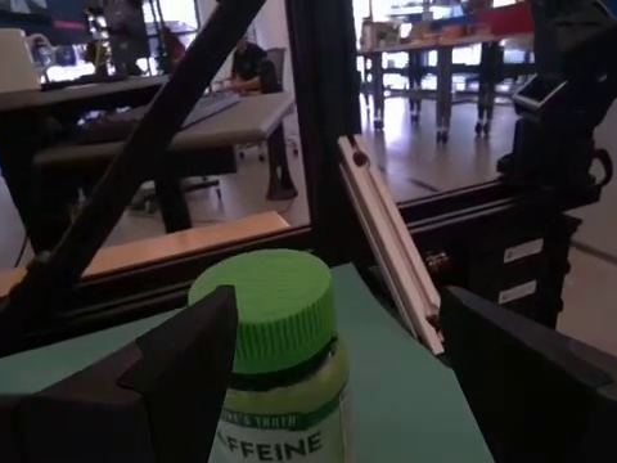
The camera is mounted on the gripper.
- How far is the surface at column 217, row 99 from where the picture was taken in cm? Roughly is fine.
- It's about 101cm away.
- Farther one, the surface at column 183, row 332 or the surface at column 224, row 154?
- The surface at column 224, row 154 is the more distant one.
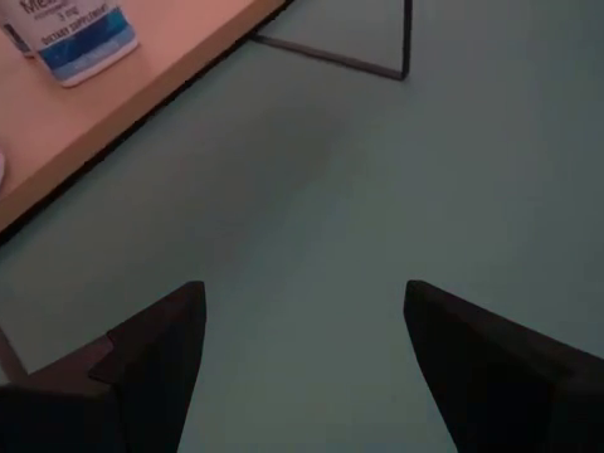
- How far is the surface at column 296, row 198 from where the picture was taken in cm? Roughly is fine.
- It's about 32cm away.
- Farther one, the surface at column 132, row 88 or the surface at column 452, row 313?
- The surface at column 132, row 88 is the more distant one.
